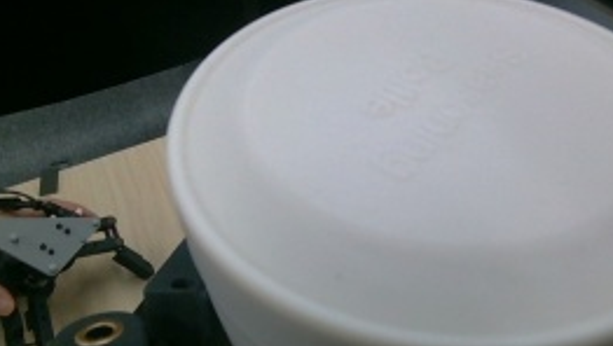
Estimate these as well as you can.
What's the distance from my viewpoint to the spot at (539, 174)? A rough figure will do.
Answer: about 6 centimeters
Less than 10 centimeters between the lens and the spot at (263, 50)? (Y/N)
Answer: Y
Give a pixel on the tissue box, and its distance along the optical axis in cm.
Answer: not in the image
